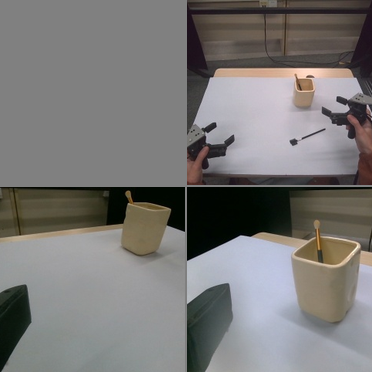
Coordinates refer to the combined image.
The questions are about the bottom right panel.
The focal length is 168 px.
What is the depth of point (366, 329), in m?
0.25
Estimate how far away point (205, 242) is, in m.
1.05
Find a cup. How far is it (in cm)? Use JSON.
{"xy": [326, 286], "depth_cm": 22.1}
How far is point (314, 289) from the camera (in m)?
0.24
